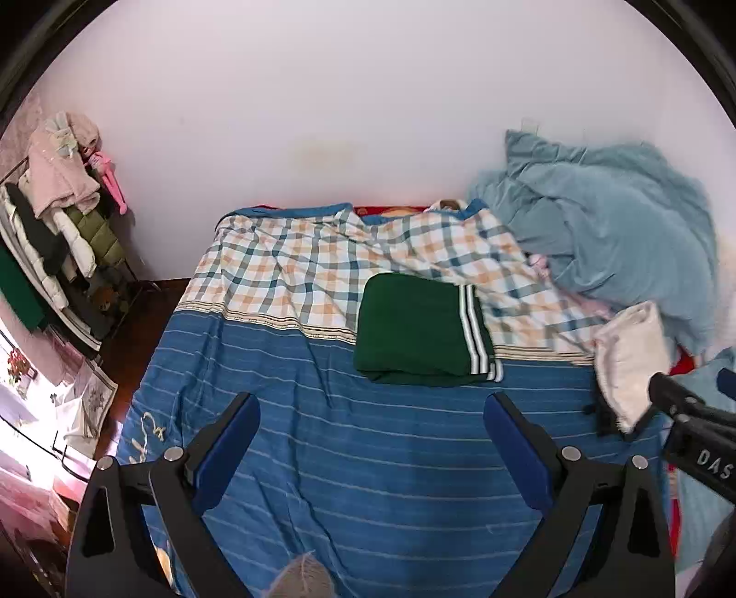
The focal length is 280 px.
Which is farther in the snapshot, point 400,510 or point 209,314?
point 209,314

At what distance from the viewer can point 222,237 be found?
929 mm

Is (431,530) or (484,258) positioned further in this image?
(484,258)

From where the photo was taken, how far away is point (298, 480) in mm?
459

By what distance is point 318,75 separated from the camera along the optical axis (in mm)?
672

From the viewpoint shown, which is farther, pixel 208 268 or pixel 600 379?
pixel 208 268

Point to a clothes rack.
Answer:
(60, 221)

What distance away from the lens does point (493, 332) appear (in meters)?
0.65

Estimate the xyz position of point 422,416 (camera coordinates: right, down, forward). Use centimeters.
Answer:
(10.8, 21.3, 54.4)

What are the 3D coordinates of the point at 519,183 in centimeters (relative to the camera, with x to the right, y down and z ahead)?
(50.7, -43.2, 78.3)

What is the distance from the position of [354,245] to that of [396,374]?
1.484 feet

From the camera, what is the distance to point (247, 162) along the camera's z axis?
3.015ft

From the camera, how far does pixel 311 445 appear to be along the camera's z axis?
51.1 cm

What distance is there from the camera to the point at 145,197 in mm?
991

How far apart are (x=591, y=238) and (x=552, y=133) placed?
0.53 meters

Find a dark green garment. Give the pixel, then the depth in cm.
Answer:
(414, 329), 60.1 cm

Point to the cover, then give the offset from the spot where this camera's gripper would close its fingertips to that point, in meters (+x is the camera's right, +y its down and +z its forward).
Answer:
[322, 460], offset (-0.090, 0.253, 0.359)

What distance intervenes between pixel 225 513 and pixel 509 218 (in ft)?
3.43

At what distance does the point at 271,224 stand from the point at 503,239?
2.647 ft

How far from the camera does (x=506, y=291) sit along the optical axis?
0.70 meters
